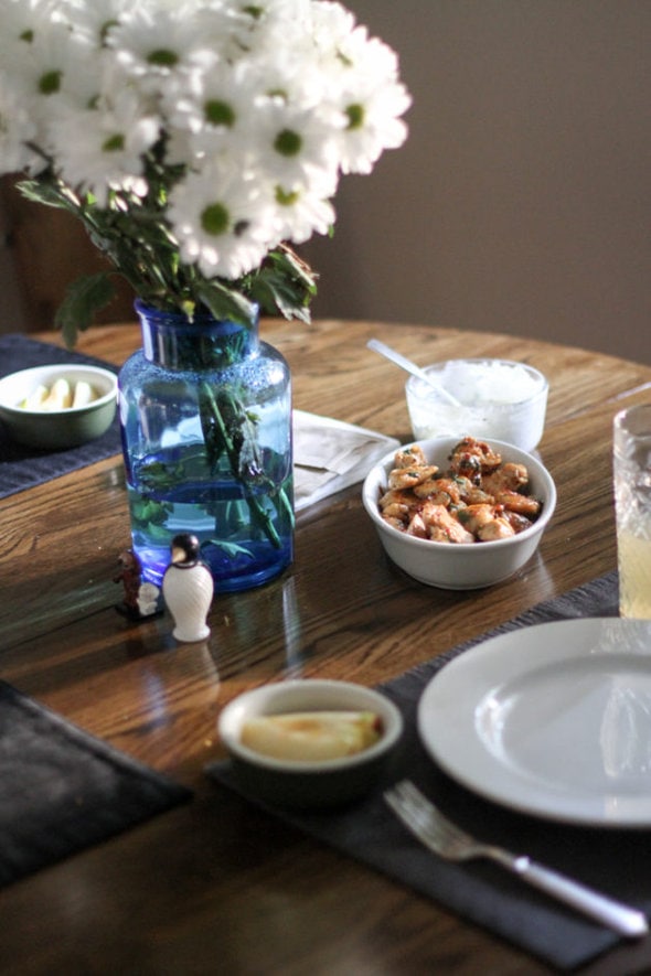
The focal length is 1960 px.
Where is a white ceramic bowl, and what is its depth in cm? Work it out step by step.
Position in the image: (450, 554)
Edges: (377, 529), (547, 523)
Span in the image = √((547 - 377)² + (529 - 523)²) = 170 px
Actual span ≈ 13.1 cm
Depth = focal length · actual span / span in the image = 1960 · 13.1 / 170 = 151.0 cm
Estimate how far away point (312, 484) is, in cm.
169.6
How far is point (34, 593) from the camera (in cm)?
155.5
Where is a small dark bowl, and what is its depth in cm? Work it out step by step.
Position in the image: (309, 774)
Edges: (227, 748), (397, 741)
Span in the image = √((397 - 227)² + (748 - 741)²) = 170 px
Actual span ≈ 11.0 cm
Depth = focal length · actual span / span in the image = 1960 · 11.0 / 170 = 126.8 cm
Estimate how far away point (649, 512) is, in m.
1.448
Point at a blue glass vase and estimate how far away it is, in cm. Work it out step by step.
Position in the image: (209, 447)
Edges: (182, 314), (231, 590)
Span in the image = √((231 - 182)² + (590 - 314)²) = 280 px
Actual span ≈ 21.3 cm
Depth = focal length · actual span / span in the image = 1960 · 21.3 / 280 = 149.1 cm
